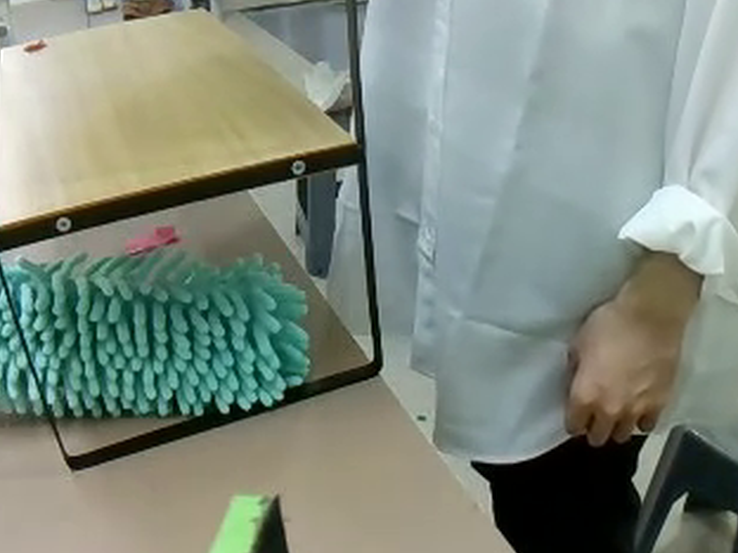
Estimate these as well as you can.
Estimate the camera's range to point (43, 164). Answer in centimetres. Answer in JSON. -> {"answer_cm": 47.4}
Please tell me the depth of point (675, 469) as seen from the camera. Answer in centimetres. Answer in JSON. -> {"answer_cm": 116.6}
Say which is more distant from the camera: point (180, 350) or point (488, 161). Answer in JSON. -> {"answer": "point (488, 161)"}
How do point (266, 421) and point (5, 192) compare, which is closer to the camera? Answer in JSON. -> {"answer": "point (5, 192)"}
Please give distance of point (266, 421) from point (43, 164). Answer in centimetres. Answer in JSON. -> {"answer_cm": 20.6}
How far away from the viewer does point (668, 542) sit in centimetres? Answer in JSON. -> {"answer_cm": 134.7}
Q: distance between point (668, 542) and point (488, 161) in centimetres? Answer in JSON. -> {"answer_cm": 99.0}
